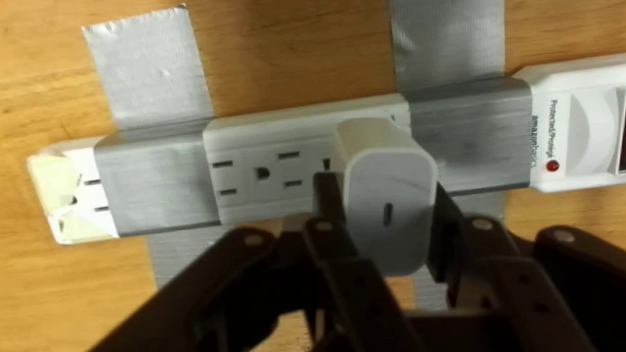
### Please verify whether the lens is less than 180 millimetres from the surface at column 530, row 315. (yes/no)
Yes

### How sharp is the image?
Slightly soft and blurry

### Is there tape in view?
Yes, strips of grey tape are in view.

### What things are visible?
Power strip, white plug adapter, grey tape, black gripper, wooden surface

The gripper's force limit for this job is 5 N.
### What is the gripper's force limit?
The gripper's force limit is 5 N.

